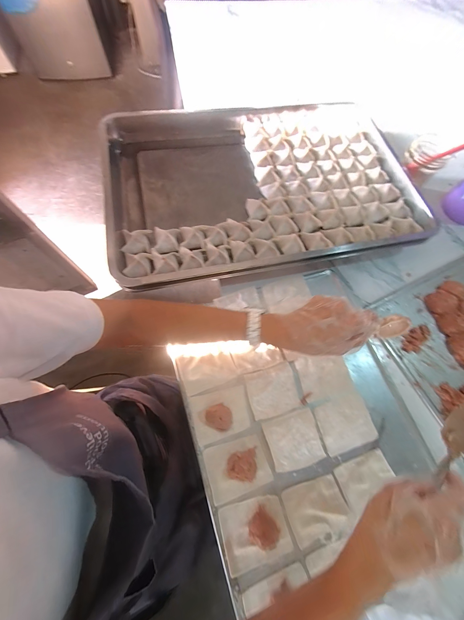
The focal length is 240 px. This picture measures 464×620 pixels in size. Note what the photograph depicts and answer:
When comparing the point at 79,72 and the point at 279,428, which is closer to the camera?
the point at 279,428

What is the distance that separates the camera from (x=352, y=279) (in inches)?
18.51

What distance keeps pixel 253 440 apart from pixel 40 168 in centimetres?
188.2

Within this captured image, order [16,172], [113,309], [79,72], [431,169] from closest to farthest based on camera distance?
[113,309]
[431,169]
[16,172]
[79,72]

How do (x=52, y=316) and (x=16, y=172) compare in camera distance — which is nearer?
(x=52, y=316)

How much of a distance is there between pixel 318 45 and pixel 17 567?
1513 millimetres

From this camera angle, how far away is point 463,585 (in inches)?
12.29

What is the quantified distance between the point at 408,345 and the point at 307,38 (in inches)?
47.56

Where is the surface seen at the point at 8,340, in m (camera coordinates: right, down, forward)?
(-0.175, 0.023, 0.187)

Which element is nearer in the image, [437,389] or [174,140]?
[437,389]

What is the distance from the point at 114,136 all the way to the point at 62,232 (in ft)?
3.693

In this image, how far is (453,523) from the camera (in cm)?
21.7

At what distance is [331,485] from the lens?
341mm

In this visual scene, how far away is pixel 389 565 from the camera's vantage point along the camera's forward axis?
0.202m

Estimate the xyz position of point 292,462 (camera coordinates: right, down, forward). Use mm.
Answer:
(89, 223, 351)

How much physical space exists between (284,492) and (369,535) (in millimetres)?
140

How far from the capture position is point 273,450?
354mm

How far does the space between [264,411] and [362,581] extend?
0.193m

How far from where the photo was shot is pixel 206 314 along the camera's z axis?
32.3 cm

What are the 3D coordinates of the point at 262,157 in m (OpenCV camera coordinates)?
(0.064, -0.319, 0.502)

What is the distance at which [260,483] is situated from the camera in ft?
1.108

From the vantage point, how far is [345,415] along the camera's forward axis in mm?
373

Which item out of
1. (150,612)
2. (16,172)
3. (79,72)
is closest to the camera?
(150,612)
